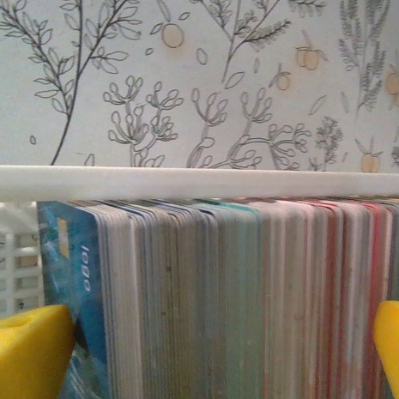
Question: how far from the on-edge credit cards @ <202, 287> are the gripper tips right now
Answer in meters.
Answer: It measures 0.016 meters.

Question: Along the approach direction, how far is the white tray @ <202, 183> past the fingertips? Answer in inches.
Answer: 0.8 inches ahead.

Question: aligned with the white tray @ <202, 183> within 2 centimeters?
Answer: No

